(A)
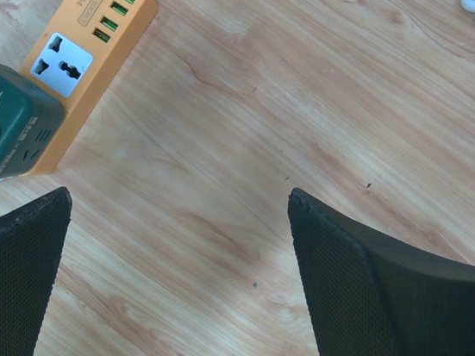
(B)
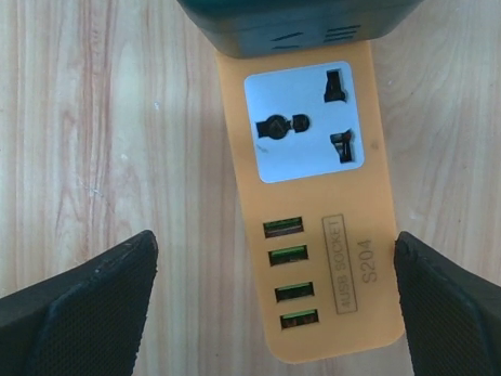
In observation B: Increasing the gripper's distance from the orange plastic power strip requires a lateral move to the left.
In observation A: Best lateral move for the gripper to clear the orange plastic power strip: right.
